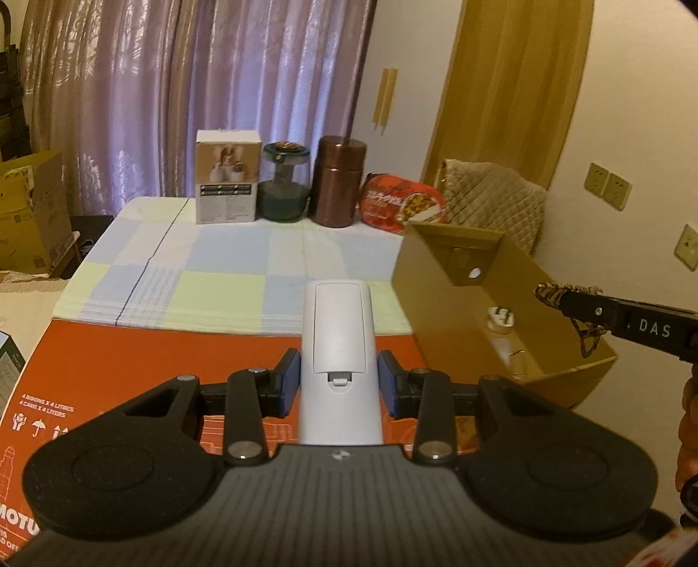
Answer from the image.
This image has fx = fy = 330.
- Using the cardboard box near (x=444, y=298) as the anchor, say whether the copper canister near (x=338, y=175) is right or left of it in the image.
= left
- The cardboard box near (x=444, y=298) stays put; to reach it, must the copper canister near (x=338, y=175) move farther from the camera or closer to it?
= closer
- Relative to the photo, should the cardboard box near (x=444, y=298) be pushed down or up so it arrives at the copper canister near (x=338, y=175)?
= up
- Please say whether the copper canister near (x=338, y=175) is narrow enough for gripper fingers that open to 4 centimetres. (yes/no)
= No
